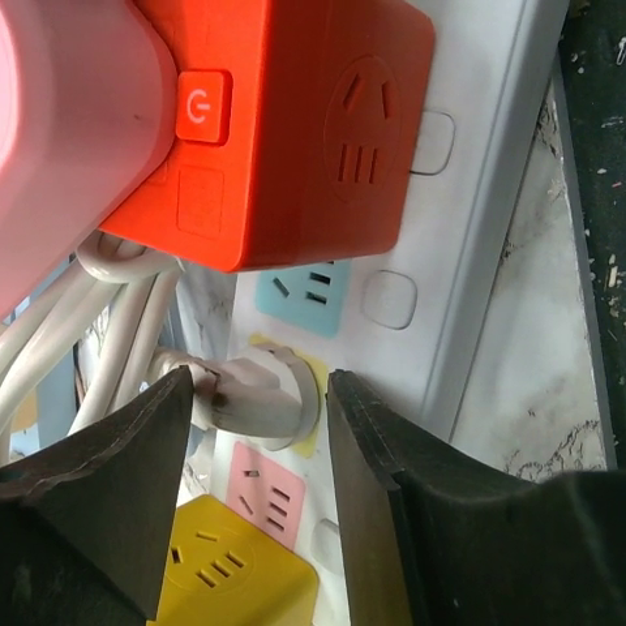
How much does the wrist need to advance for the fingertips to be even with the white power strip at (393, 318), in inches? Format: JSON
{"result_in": 0.3}
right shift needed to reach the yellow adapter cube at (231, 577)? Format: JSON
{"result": false}
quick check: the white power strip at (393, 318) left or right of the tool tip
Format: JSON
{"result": "right"}
